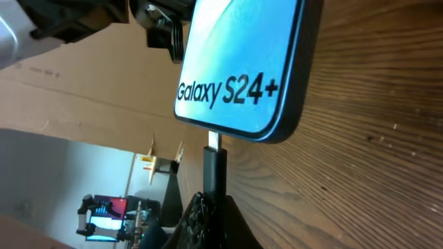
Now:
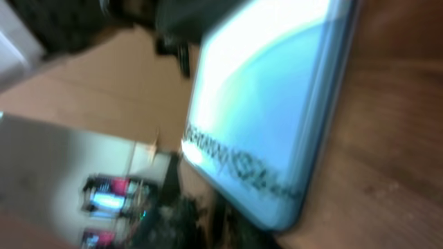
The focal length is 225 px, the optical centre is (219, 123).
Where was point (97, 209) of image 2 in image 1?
[94, 232]
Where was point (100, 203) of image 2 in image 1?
[98, 225]
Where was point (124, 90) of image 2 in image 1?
[119, 99]
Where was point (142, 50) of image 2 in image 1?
[137, 60]
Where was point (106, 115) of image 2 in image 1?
[101, 125]
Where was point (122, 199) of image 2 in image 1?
[119, 221]
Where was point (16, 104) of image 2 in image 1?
[9, 116]
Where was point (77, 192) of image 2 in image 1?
[74, 216]
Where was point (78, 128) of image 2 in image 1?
[72, 140]
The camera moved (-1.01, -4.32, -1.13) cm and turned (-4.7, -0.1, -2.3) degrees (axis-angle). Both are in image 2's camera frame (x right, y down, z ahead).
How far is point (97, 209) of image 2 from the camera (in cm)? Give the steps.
Match in image 1: (94, 232)
Lens distortion: small
Without the rotation = (94, 232) rotated by (4.7, 0.1, 2.3) degrees = (95, 205)
Disparity in y = 205 − 209 = -4 px, too small to triangulate
Depth by eye ≈ 213.0 cm
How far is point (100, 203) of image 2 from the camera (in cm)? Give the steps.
Match in image 1: (98, 225)
Lens distortion: small
Without the rotation = (98, 225) rotated by (4.7, 0.1, 2.3) degrees = (99, 199)
Disparity in y = 199 − 203 = -4 px, too small to triangulate
Depth by eye ≈ 212.9 cm
